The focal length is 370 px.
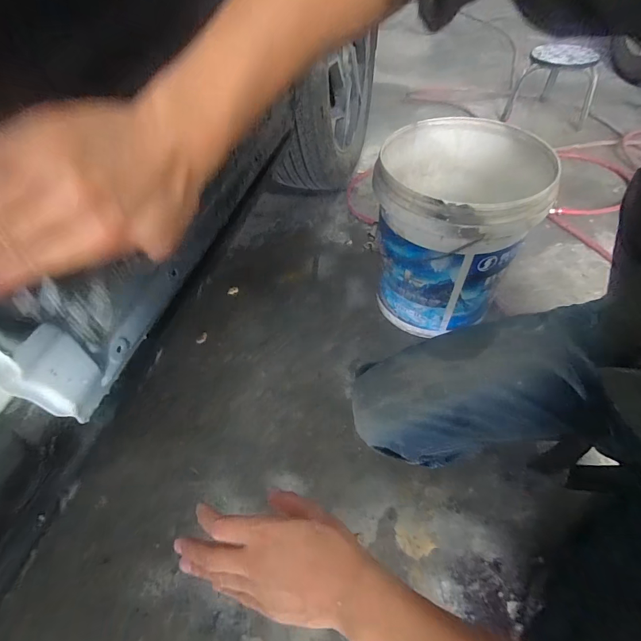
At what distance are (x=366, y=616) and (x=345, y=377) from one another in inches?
21.60

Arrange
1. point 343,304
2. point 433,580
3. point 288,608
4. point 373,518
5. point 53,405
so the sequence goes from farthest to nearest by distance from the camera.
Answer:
point 343,304
point 373,518
point 433,580
point 53,405
point 288,608

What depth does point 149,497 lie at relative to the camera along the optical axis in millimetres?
653

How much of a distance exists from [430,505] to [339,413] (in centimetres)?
22.7

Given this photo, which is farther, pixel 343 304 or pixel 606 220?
pixel 606 220

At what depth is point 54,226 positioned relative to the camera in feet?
0.71

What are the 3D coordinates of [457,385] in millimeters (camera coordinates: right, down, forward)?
(163, 77, 442)

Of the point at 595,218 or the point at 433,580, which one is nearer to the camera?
the point at 433,580

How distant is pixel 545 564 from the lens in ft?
1.88

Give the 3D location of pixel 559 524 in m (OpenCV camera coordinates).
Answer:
(0.387, 0.329, 0.602)

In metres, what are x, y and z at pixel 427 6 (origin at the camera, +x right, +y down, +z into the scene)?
(0.068, -0.199, 0.236)

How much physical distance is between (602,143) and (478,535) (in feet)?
4.70

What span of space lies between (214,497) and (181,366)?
0.29 m

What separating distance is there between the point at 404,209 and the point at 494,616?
624 mm

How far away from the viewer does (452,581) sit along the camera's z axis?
56.3 centimetres

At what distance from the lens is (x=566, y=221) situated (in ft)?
3.50

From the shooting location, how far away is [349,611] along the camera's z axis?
26.6cm

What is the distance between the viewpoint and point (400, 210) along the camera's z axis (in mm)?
624

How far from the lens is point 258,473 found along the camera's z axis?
0.68m

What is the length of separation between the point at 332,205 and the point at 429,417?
0.87 m

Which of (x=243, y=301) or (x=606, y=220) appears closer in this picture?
(x=243, y=301)

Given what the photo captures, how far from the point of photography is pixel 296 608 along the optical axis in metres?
0.28

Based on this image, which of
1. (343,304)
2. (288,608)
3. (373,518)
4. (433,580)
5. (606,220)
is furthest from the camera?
(606,220)
